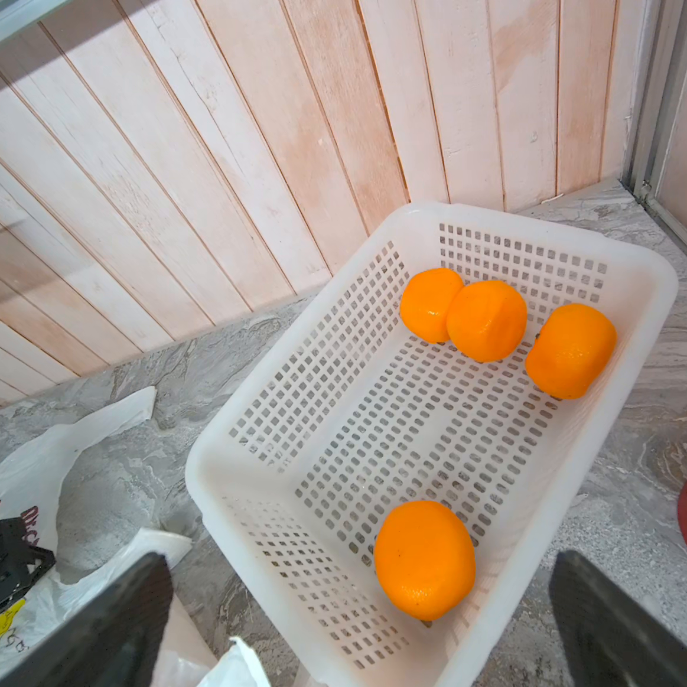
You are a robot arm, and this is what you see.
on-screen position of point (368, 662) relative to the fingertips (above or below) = below
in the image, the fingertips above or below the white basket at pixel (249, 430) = below
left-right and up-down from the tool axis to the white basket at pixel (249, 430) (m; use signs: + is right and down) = [-0.11, 0.14]
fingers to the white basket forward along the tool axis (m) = 0.23
